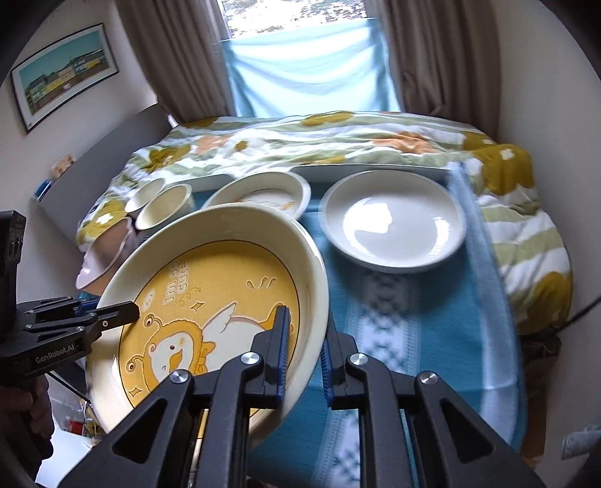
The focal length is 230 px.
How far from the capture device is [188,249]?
0.629ft

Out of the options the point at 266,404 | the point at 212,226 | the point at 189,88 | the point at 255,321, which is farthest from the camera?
the point at 189,88

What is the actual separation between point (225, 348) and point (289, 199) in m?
0.23

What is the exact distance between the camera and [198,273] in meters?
0.17

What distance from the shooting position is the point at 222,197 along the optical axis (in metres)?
0.34

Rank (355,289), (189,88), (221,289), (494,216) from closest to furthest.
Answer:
(221,289) → (355,289) → (494,216) → (189,88)

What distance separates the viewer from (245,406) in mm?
62

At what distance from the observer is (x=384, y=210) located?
27.6 centimetres

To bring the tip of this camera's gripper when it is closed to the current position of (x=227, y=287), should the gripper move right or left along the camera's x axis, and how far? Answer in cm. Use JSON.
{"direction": "left", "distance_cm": 5.4}

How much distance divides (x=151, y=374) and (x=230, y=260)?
0.360 feet

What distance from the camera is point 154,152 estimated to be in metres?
0.93

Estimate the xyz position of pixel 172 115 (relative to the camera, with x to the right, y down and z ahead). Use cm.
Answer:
(-84.0, -92.1, 112.4)

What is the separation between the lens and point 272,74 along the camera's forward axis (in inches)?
39.97

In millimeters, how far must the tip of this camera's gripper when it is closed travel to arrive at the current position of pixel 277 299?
22

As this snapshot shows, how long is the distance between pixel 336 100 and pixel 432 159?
31.94 inches

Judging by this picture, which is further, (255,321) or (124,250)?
(124,250)

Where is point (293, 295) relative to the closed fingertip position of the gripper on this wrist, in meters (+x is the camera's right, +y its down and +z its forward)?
(-0.006, -0.012, 0.009)

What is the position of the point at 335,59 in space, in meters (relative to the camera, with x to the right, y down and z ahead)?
(0.184, -1.056, 0.892)

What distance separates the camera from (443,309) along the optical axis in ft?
0.59

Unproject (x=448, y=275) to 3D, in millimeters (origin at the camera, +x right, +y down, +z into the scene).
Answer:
(150, 20, 200)

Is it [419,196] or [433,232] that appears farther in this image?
[419,196]

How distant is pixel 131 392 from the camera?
0.368 ft

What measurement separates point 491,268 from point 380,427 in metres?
0.19

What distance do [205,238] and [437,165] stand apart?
2.132 ft

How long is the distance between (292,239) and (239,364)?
0.278ft

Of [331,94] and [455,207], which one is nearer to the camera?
[455,207]

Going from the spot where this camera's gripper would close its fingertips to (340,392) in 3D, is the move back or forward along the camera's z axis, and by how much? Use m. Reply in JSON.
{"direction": "back", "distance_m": 0.062}
